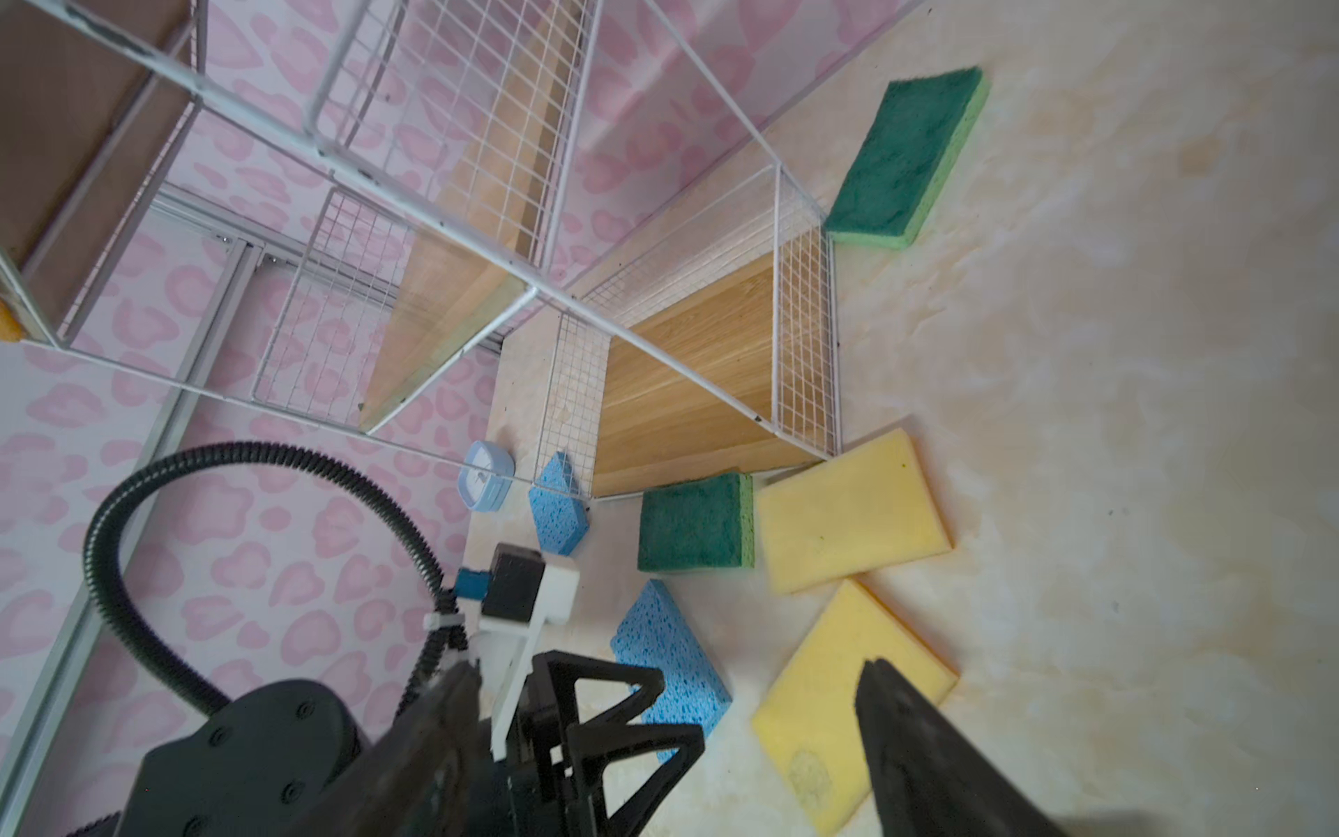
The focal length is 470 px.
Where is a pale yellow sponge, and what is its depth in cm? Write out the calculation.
Location: (848, 518)
Opposite edges: (763, 552), (927, 488)
Apparent size = √((927 − 763)² + (552 − 488)²) = 176 px
Real size ≈ 11.6 cm
Depth = focal length × real size ÷ apparent size = 470 × 11.6 ÷ 176 = 31.0 cm
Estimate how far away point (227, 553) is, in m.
0.643
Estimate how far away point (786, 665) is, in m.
0.307
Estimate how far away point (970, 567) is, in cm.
26.4
